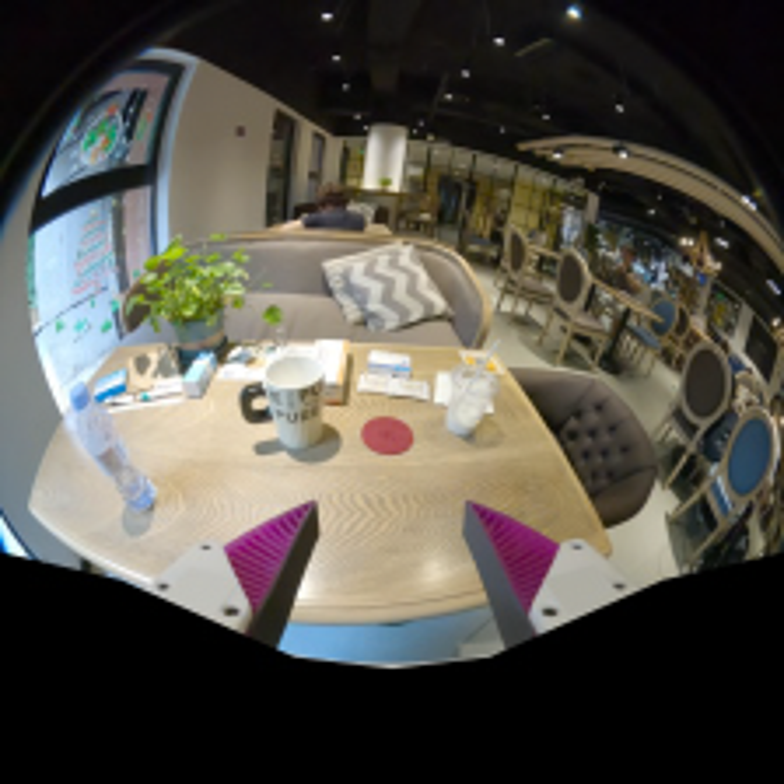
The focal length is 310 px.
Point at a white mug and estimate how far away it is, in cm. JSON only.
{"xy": [302, 397], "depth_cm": 40.4}
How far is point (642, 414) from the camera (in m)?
2.036
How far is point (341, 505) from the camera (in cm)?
40.2
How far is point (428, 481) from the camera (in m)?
0.455
